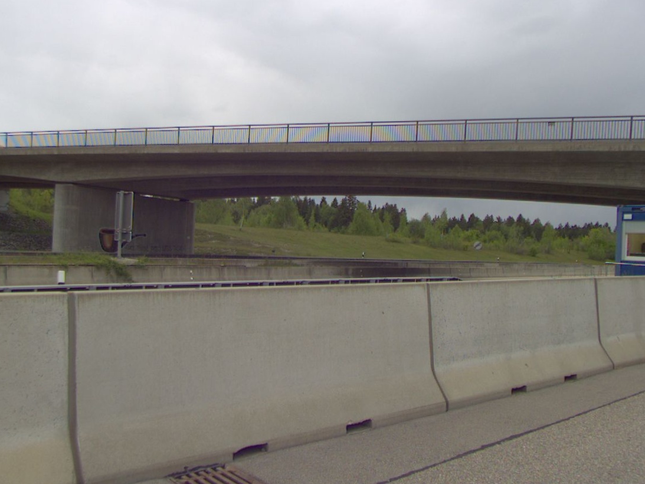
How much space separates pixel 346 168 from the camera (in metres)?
35.6

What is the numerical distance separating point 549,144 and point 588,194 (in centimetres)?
800

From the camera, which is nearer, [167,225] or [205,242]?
[167,225]

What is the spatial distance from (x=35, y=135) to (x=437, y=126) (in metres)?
28.4

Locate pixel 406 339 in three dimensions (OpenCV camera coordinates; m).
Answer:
(0.77, 0.87, 5.54)

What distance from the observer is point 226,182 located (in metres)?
43.5

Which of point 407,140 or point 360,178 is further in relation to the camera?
point 360,178

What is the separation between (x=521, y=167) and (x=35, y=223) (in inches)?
1875

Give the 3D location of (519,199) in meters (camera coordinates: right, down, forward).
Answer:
(13.90, -2.92, 43.52)

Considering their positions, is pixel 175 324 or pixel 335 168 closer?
pixel 175 324

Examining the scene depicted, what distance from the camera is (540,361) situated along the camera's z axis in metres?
7.06

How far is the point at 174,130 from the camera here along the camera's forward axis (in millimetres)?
36952

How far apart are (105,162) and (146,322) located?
132ft

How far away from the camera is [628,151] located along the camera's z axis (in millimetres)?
30171

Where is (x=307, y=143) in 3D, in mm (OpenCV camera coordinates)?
(-1067, -5978, 37063)

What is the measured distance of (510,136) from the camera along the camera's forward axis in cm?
3138

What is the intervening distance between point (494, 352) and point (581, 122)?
2725 cm

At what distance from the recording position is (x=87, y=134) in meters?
38.9

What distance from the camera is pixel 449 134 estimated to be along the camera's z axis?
3213 cm

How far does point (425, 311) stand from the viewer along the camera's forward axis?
5737mm

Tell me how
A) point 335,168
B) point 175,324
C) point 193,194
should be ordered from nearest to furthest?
point 175,324, point 335,168, point 193,194

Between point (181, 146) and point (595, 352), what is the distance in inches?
1264

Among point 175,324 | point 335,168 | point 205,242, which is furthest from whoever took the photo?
point 205,242
